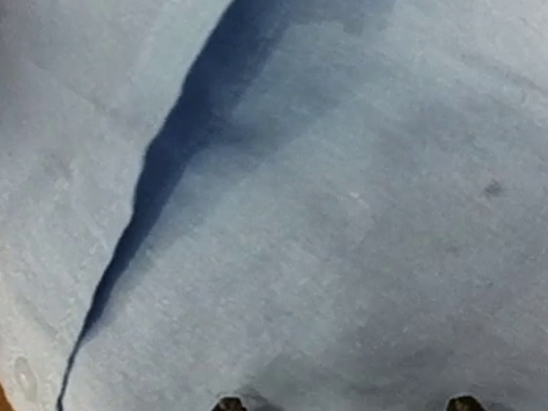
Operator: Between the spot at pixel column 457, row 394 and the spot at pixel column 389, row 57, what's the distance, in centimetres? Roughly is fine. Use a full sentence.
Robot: The actual distance between the spot at pixel column 457, row 394 and the spot at pixel column 389, row 57 is close to 7 centimetres.
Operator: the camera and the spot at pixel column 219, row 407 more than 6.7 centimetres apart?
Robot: Yes.
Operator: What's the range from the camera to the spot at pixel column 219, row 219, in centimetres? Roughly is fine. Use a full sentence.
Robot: The spot at pixel column 219, row 219 is at a depth of 12 centimetres.
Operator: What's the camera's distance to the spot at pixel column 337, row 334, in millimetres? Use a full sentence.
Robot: In this image, the depth of the spot at pixel column 337, row 334 is roughly 104 millimetres.
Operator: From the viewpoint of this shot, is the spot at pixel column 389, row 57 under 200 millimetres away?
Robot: Yes.
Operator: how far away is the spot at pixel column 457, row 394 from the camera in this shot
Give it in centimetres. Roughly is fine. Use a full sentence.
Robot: The range from the camera to the spot at pixel column 457, row 394 is 9 centimetres.
